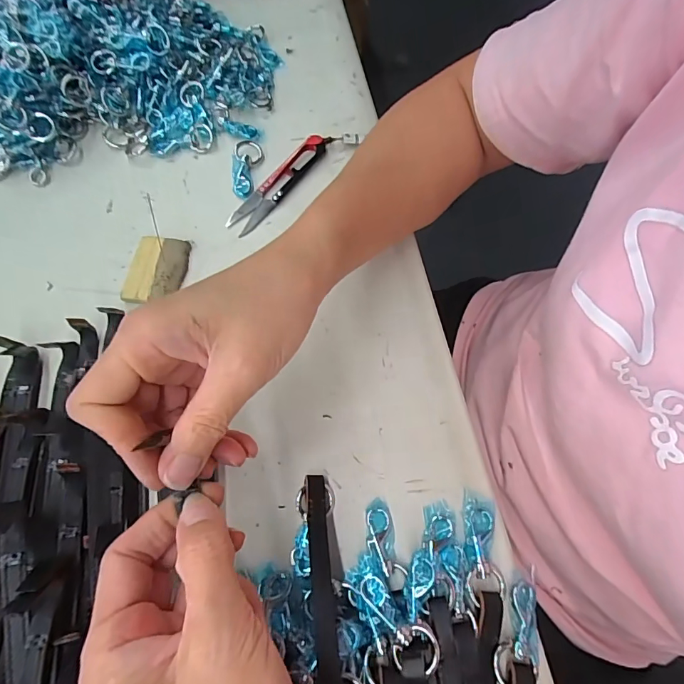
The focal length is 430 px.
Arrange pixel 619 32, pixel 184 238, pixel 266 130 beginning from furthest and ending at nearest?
1. pixel 266 130
2. pixel 184 238
3. pixel 619 32

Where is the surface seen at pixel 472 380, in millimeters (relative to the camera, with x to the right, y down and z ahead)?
(121, 35, 399)

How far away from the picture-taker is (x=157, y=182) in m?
0.356

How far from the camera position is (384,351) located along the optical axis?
0.297 meters

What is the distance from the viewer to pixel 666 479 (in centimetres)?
21.5

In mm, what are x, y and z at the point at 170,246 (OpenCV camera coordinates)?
(-129, -72, 326)

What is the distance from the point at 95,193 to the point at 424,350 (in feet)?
0.970

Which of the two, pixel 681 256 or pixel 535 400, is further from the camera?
pixel 535 400

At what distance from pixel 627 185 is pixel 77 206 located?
0.389 m

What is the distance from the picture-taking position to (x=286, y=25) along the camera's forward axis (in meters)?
0.412

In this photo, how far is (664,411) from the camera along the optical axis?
21.7cm

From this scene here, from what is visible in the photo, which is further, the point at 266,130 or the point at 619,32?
the point at 266,130

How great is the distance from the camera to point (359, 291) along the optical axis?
1.006 ft

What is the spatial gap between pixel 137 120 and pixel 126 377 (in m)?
0.290

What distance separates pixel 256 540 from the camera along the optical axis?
256 mm

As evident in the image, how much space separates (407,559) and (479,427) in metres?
0.165

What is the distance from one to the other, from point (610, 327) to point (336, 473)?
176 millimetres

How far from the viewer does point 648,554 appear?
0.736ft

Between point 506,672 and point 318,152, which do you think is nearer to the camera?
point 506,672

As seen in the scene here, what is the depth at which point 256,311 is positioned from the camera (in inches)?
7.62

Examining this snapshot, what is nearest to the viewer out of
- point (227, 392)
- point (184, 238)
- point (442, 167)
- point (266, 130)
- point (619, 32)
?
point (227, 392)

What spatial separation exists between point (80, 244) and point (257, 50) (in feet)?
0.777

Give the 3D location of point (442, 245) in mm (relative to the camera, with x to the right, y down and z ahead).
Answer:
(107, -102, 457)
